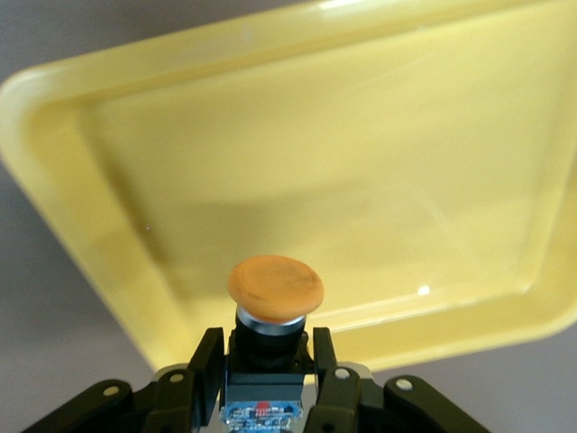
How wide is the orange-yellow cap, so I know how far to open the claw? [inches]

Approximately 1.5 in.

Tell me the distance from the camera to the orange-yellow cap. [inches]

Its depth is about 5.3 in.

